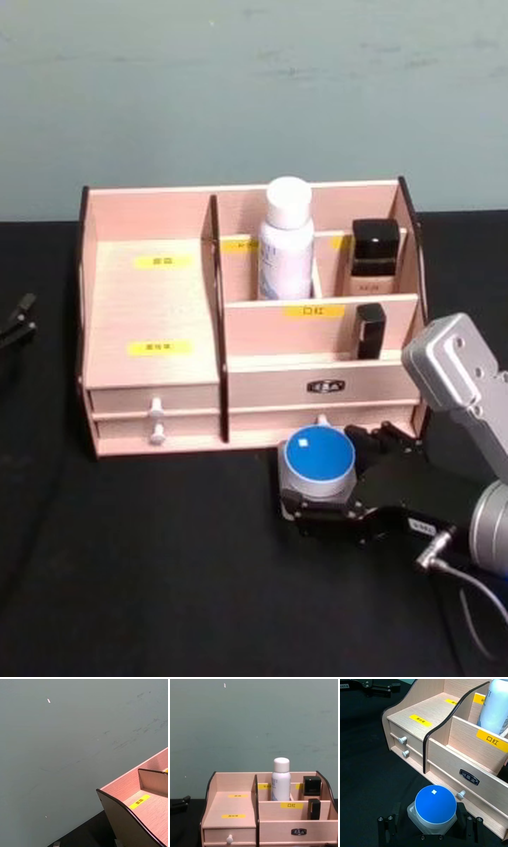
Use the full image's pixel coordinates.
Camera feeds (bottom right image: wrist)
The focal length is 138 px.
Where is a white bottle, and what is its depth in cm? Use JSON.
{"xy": [501, 705], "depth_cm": 17.7}
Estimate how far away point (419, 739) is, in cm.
22.4
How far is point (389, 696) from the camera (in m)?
0.291
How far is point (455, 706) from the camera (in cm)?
22.3
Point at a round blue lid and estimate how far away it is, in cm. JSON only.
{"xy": [433, 806], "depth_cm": 17.3}
